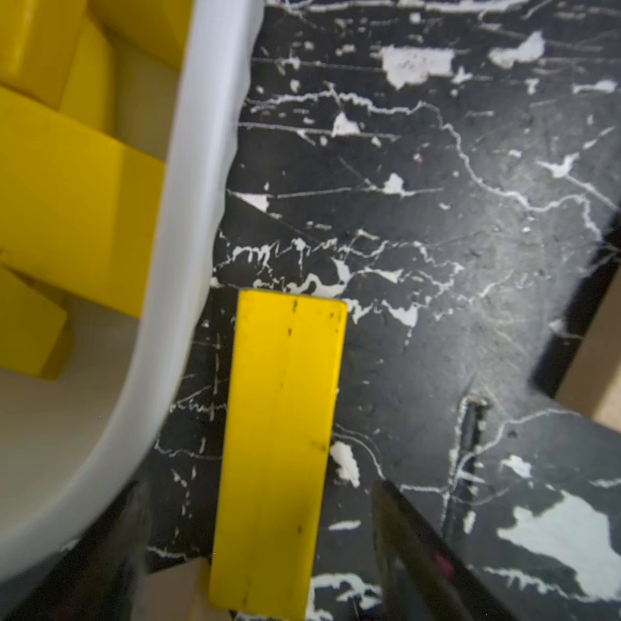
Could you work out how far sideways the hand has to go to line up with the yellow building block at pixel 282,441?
0.5 centimetres right
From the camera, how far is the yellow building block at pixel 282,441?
about 9.7 centimetres
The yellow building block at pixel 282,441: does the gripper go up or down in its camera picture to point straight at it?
up
